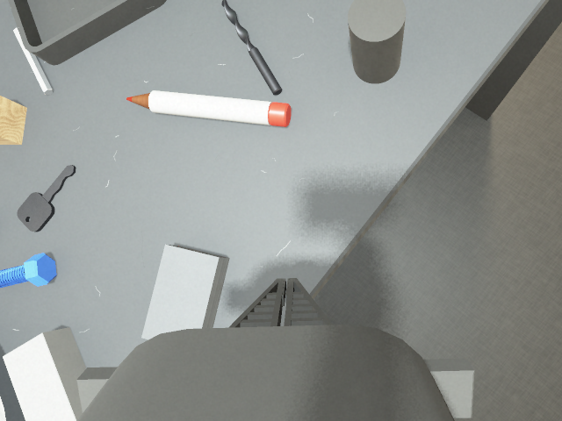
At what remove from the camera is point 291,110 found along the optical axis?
0.270 meters

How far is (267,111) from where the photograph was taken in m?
0.261

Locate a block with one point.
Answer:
(185, 291)

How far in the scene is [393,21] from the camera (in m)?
0.213

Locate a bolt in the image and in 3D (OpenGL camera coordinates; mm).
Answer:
(31, 272), at (-163, -41, -279)

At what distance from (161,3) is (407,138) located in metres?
0.201

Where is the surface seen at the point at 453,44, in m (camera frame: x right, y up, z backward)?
(0.107, 0.103, -0.255)

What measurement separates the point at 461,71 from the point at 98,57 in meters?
0.253

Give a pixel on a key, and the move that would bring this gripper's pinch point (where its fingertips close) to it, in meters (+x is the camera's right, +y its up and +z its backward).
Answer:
(42, 203), offset (-0.171, 0.034, -0.134)

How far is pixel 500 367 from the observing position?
878mm

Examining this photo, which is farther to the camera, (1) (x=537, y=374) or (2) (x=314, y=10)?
(1) (x=537, y=374)

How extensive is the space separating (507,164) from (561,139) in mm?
125

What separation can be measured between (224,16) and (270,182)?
0.125 m

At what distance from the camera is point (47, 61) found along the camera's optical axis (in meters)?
0.315

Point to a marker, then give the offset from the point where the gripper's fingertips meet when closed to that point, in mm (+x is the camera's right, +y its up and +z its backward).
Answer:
(216, 108), offset (-44, 95, -101)

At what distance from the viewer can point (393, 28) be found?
0.698 ft

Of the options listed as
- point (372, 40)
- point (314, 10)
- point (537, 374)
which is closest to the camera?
point (372, 40)

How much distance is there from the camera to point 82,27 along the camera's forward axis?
29.7 cm

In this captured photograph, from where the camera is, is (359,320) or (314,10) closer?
(314,10)

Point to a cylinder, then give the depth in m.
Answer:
(376, 38), 0.214 m

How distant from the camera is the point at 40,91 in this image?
320 millimetres

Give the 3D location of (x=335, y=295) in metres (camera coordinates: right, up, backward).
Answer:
(0.127, -0.199, -0.976)
